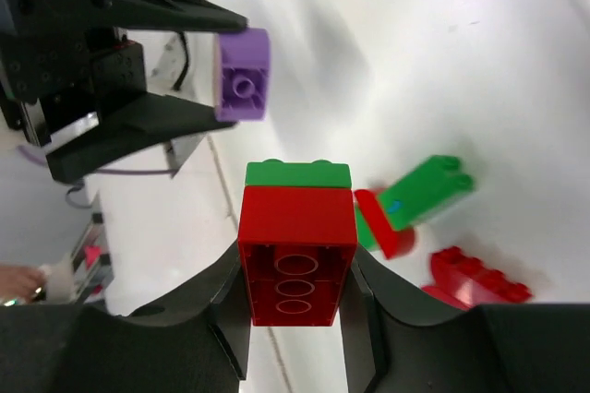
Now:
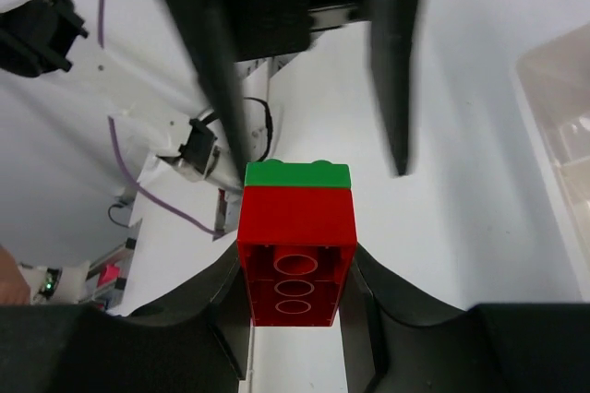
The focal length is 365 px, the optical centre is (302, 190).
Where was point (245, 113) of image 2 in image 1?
moved
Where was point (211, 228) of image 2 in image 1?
[165, 168]
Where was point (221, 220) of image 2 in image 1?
[171, 158]
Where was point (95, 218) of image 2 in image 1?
[57, 210]
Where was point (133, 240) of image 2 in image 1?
[98, 214]
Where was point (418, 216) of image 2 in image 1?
[370, 57]
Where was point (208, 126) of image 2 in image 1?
hidden
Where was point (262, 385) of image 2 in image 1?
hidden
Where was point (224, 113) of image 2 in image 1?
moved
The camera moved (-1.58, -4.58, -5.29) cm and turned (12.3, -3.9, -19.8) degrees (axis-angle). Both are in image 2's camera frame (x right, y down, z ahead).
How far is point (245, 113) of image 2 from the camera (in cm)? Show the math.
In image 1: it moved, so can't triangulate
Depth ≈ 14.6 cm
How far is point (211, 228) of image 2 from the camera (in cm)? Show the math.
In image 1: (165, 168)
Lens distortion: small
With the camera's turn undone = (165, 168) rotated by (-12.3, 3.9, 19.8) degrees = (194, 205)
Parallax in y = 205 - 228 = -23 px
Pixels from centre = 205 - 190 = 15 px
Depth = (focal length * move down - pixels from centre * move ahead) / parallax = (365 * (-4.58) - 15 * (-5.29)) / (-23) = (-1671.7 - (-79.35)) / (-23) = -1592.35 / (-23) = 69.2 cm
